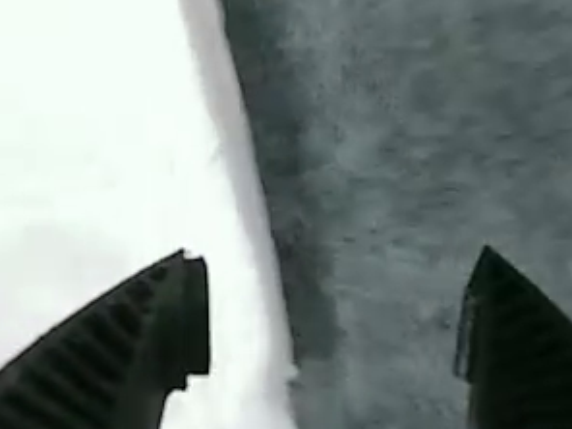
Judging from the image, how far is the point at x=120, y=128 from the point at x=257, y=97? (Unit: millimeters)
28 millimeters or so.
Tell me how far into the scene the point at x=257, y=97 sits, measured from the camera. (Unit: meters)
0.175 meters or so.
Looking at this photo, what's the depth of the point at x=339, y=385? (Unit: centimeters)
It's about 18.7 centimeters away.
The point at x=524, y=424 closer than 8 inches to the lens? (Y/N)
Y.
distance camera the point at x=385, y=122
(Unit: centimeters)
17.7 centimeters, roughly.
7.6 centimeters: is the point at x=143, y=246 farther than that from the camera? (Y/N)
Y.
